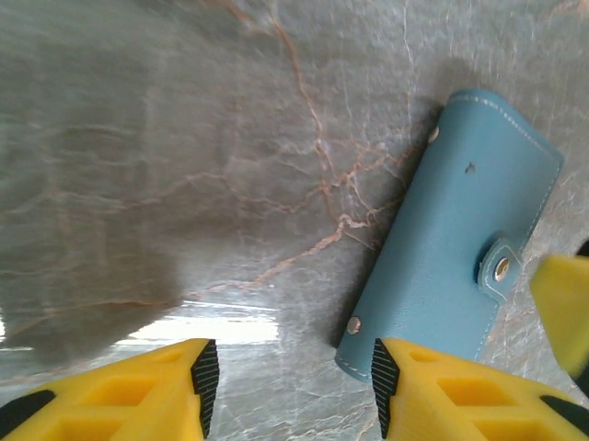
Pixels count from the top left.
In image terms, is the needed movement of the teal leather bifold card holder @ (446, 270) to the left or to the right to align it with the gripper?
left
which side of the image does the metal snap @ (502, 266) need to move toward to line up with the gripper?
left
